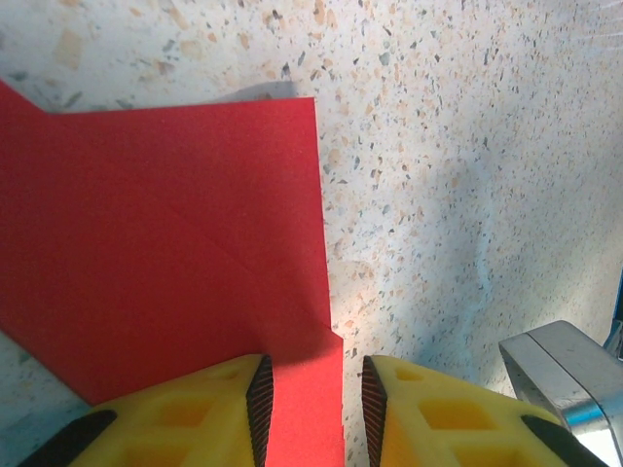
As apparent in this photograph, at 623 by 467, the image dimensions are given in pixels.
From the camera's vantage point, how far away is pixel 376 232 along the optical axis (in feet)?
0.38

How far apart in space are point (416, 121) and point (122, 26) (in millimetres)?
87

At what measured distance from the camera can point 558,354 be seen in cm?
11.1

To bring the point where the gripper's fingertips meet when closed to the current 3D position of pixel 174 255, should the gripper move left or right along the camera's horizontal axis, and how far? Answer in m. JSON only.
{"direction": "left", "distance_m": 0.028}

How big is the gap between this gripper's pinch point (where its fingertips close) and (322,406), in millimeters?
25

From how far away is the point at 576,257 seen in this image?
0.29 m

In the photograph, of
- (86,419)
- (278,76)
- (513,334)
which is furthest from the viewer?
(513,334)

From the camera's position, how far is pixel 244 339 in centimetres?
8.7

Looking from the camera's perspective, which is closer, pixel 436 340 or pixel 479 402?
pixel 479 402

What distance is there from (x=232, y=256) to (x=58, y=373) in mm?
37

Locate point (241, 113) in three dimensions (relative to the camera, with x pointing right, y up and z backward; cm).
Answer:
(-1.4, 2.4, -7.7)

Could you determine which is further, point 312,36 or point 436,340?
point 436,340

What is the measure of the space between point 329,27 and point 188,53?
0.04 m

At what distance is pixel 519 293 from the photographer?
218mm

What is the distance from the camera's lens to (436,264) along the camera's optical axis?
14.6cm

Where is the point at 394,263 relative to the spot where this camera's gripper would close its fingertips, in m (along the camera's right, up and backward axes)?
(0.027, 0.024, -0.034)

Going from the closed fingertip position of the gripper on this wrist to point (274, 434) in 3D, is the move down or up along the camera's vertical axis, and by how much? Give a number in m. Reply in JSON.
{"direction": "down", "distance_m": 0.019}

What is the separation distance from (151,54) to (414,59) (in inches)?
3.12

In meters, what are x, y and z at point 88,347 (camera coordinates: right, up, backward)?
(-0.039, -0.020, -0.066)

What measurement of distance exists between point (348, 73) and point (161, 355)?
7.9cm

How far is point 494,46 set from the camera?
0.479 ft

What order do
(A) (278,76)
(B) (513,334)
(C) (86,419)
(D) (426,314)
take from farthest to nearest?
(B) (513,334) > (D) (426,314) > (A) (278,76) > (C) (86,419)

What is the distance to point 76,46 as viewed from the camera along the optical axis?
2.28 inches

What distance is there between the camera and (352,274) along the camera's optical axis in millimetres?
113

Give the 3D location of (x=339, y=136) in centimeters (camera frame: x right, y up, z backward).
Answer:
(0.7, 2.5, -9.9)

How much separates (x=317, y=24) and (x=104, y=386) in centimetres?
8.8

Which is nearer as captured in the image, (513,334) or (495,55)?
(495,55)
